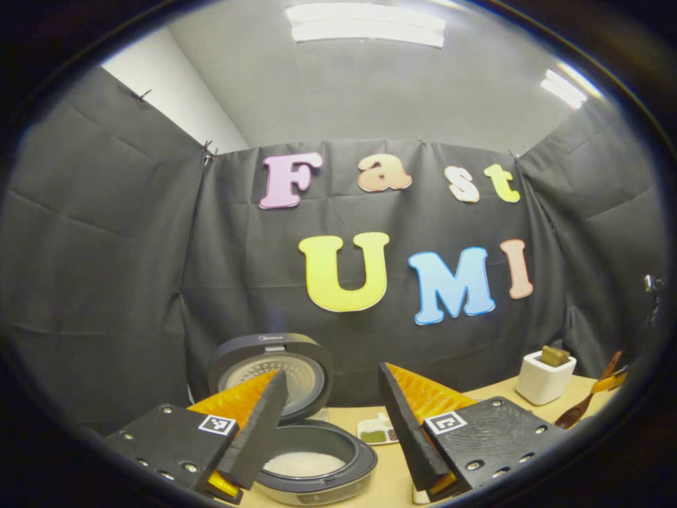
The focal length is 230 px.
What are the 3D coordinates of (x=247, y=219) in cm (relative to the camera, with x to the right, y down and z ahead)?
(-43.6, -19.2, 101.1)

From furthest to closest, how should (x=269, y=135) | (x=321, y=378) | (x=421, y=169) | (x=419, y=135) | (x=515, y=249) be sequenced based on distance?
(x=269, y=135) > (x=419, y=135) > (x=421, y=169) > (x=515, y=249) > (x=321, y=378)

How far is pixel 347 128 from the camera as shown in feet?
9.268

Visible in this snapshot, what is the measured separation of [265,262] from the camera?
0.926 m

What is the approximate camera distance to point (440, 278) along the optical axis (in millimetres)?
868

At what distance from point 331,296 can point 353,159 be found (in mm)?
845

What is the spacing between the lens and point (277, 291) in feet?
2.882

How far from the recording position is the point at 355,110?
97.95 inches

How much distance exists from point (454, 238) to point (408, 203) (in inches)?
11.29

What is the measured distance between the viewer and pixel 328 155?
116.9cm

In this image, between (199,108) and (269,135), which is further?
(269,135)

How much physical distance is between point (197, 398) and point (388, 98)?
12.036ft

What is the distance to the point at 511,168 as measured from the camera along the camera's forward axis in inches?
45.61

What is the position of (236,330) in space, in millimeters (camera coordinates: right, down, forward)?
(-420, 362, 816)

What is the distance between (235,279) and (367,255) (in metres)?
0.572

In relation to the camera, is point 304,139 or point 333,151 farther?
point 304,139

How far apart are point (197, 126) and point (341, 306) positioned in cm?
279.3

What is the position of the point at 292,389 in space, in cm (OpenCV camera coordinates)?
(-9.3, 32.0, 38.1)

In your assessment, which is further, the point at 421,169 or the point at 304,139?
the point at 304,139

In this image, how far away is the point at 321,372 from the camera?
0.394 metres

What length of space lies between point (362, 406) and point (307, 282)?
637 mm

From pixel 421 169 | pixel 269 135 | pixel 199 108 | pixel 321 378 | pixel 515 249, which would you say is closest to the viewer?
pixel 321 378

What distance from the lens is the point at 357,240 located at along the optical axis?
934 mm
